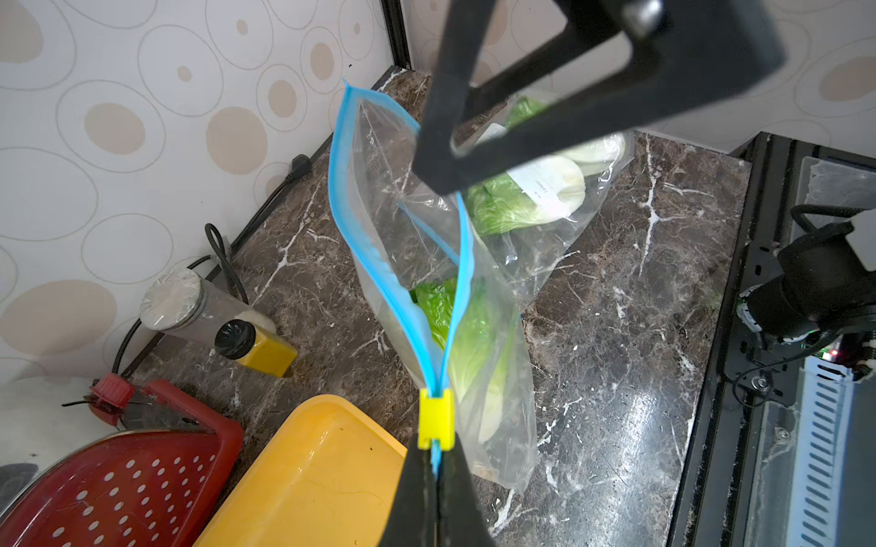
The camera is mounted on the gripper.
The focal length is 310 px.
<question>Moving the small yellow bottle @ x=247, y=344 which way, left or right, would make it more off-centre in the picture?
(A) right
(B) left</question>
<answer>(B) left</answer>
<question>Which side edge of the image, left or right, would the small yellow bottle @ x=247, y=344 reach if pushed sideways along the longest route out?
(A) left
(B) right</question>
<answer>(B) right</answer>
